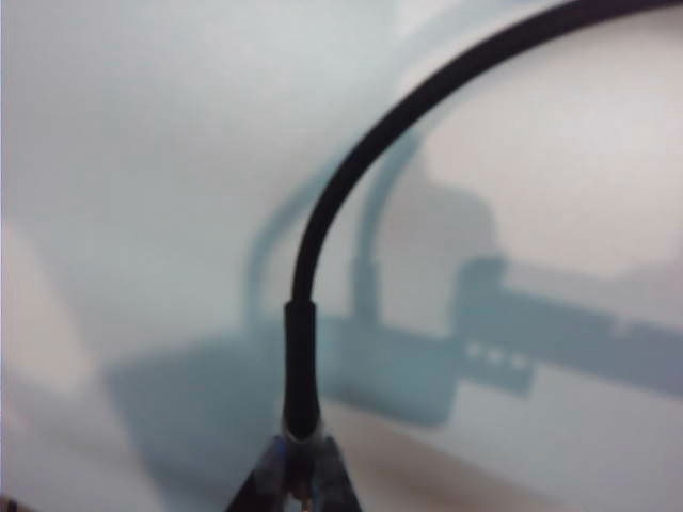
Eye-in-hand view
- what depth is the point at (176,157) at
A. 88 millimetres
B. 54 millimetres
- A.
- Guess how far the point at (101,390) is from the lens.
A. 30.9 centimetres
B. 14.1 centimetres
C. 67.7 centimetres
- B.
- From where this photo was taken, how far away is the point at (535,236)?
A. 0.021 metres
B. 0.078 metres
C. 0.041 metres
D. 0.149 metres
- B.
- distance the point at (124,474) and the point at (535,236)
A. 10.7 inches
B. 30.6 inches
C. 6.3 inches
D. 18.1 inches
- C.
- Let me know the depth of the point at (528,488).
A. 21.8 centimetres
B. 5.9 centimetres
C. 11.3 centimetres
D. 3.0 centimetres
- C.
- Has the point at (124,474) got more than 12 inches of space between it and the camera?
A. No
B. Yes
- A.
